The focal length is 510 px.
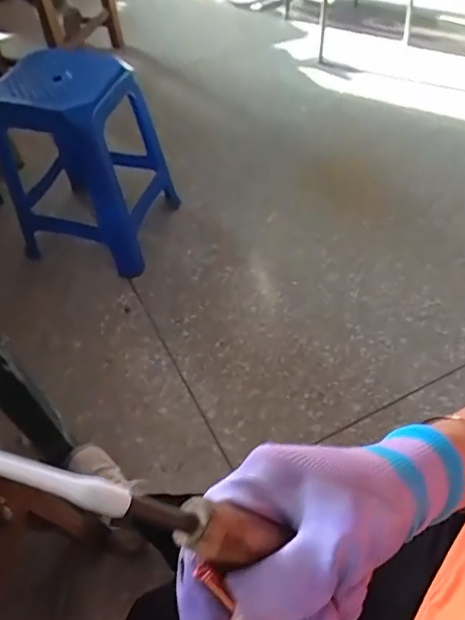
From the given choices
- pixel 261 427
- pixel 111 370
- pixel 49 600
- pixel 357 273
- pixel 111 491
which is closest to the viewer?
pixel 111 491

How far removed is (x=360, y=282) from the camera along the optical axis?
1.38 meters

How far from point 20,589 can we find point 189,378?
537mm

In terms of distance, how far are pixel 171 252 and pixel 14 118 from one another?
0.48m

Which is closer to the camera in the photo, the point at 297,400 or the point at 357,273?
the point at 297,400

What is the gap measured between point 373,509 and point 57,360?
1.12 meters

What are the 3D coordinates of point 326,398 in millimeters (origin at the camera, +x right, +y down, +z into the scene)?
(214, 202, 1138)

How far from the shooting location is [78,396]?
117.1 centimetres

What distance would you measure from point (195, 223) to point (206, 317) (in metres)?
0.37

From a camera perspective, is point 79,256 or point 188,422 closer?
point 188,422

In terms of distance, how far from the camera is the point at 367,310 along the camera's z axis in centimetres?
132.1

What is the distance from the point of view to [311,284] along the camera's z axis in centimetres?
138.4

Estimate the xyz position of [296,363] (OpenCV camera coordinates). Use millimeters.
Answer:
(156, 129, 1221)

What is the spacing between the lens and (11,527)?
2.229 feet

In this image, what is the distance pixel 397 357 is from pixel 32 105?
3.298 ft

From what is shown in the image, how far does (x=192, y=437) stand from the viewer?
3.644 ft

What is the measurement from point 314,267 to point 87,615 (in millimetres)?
994

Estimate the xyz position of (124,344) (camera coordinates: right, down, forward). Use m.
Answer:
(-0.272, 0.090, 1.299)

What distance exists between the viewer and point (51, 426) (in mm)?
853

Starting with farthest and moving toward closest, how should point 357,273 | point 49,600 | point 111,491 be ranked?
point 357,273, point 49,600, point 111,491

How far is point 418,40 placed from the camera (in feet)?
7.74

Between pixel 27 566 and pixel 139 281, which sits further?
pixel 139 281

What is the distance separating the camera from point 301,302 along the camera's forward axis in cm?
124.1
